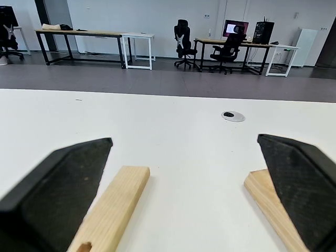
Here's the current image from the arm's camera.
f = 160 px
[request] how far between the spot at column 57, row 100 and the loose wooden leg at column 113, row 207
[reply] Approximately 39.3 centimeters
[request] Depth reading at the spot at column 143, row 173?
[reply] Approximately 21.3 centimeters
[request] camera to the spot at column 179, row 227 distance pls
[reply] Approximately 17.6 centimeters
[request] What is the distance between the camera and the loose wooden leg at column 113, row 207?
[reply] Approximately 17.5 centimeters
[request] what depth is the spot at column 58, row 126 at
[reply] Approximately 33.0 centimeters
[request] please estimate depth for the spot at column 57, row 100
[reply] Approximately 42.5 centimeters
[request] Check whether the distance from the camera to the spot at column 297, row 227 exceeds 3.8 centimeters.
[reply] Yes
